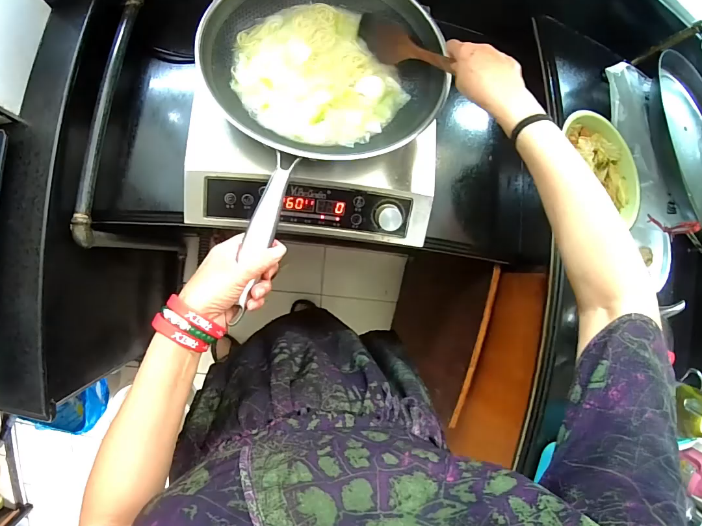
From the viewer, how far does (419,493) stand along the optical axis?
0.655ft

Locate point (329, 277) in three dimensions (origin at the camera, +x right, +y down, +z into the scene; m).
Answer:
(-0.072, 0.050, 1.352)

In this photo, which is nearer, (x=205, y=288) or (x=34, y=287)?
(x=205, y=288)

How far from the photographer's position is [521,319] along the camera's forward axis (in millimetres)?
697

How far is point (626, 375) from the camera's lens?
22.1 centimetres

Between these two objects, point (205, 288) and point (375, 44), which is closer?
point (205, 288)

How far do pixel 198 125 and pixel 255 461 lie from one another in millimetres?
457

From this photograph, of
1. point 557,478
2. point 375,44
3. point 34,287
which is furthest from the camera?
point 375,44

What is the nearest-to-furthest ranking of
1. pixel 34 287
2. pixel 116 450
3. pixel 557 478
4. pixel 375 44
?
pixel 557 478
pixel 116 450
pixel 34 287
pixel 375 44

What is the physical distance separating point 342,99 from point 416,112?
106 millimetres

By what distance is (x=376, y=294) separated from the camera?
1.383 m

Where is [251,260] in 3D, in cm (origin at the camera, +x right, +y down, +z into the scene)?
(-10.0, -0.3, 39.4)

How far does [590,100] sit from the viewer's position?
64.8 centimetres

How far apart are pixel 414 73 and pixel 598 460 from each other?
524 mm

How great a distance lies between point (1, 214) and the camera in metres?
0.423

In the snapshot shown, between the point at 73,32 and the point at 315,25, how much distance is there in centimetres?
38.0

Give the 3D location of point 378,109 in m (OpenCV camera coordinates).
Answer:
(0.047, -0.221, 0.547)

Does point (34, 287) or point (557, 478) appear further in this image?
point (34, 287)

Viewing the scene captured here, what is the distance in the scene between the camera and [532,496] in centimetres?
17.4

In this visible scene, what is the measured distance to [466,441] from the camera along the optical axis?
0.720 m

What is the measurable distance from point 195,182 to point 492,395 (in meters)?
0.639

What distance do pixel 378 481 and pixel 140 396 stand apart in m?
0.234

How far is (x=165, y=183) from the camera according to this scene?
0.628 meters
